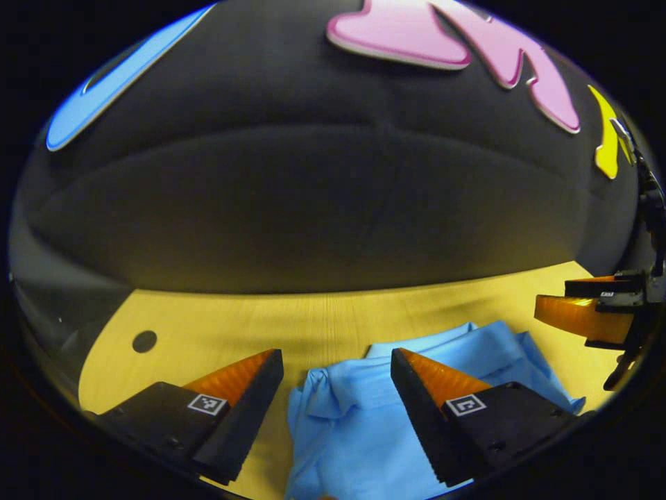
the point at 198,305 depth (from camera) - 29cm
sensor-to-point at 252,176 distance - 17cm
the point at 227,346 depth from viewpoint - 23cm
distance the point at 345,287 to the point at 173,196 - 25cm
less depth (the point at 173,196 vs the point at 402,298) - the point at 173,196
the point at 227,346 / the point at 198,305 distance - 11cm
